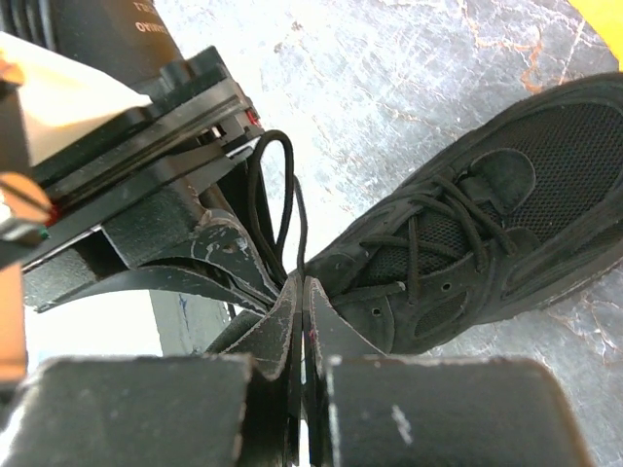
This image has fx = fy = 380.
Depth of the spot at (517, 159) from the viewer? Answer in a sentence.
Answer: The depth of the spot at (517, 159) is 16.2 centimetres.
What's nearer the camera in this picture, the spot at (249, 66) or the spot at (358, 32)? Answer in a sentence.
Answer: Of the two, the spot at (249, 66) and the spot at (358, 32), the one nearest the camera is the spot at (358, 32).
Roughly how far is the spot at (286, 45) from the spot at (248, 432) in the actual scene? Answer in a sentence.
Answer: The segment joining the spot at (286, 45) and the spot at (248, 432) has a length of 38.4 centimetres.
Estimate how far from the lens the spot at (286, 45) is. Answer in a sentence.
Answer: The camera sees the spot at (286, 45) at a depth of 36.4 centimetres.
2 centimetres: is the spot at (248, 432) farther than that from the camera?
Answer: yes
I want to know how far the spot at (96, 57) is from the camera. Answer in a sentence.
Answer: The spot at (96, 57) sits 9.4 centimetres from the camera.
